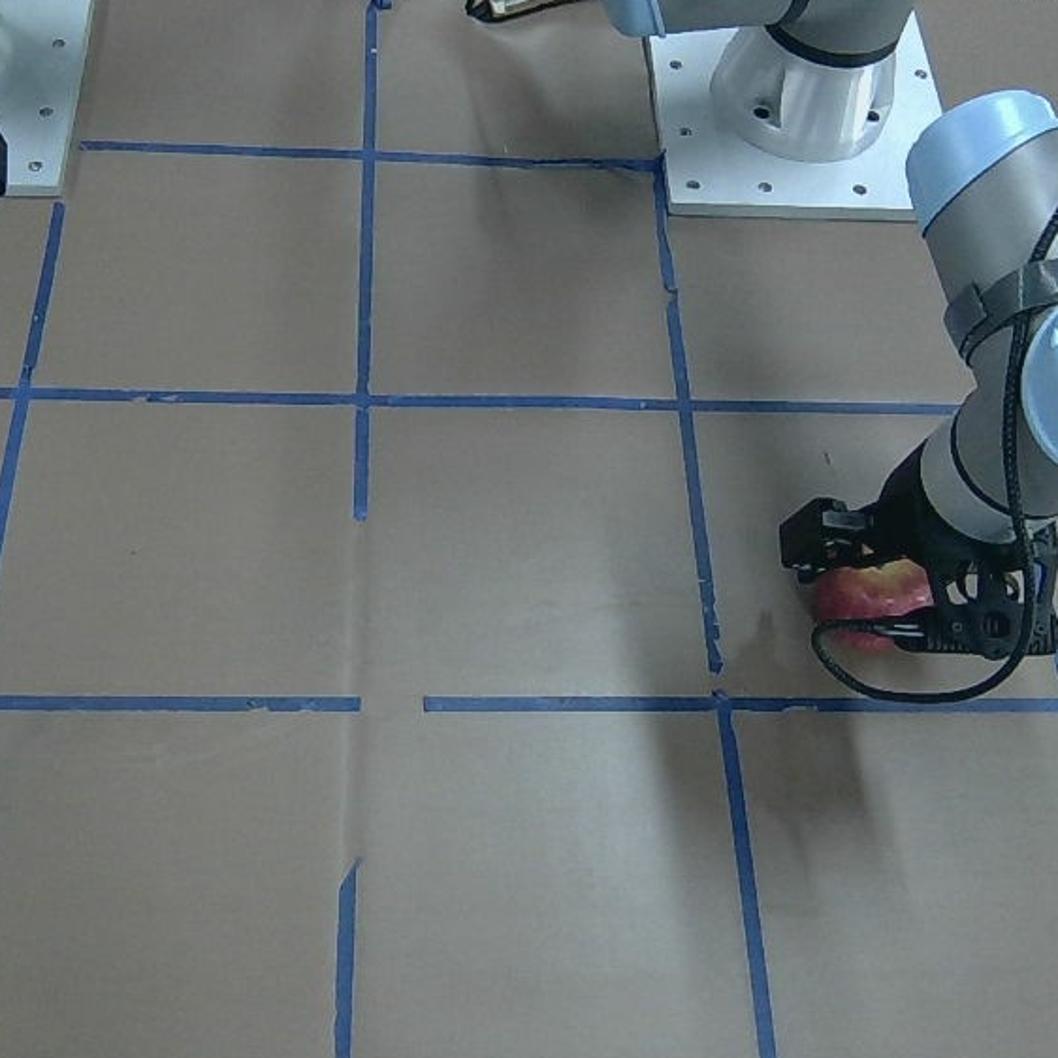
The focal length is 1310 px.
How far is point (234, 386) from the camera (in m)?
0.972
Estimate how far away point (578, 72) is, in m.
1.149
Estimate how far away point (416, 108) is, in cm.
112.0
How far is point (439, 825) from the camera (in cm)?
81.9
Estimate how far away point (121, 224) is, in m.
1.040
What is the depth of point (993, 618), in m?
0.689
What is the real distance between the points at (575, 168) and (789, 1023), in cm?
67.6
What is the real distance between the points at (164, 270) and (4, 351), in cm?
13.8
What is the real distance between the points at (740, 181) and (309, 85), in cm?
37.5
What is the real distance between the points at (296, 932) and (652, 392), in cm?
46.6
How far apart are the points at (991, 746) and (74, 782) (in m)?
0.591
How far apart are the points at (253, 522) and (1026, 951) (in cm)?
56.4
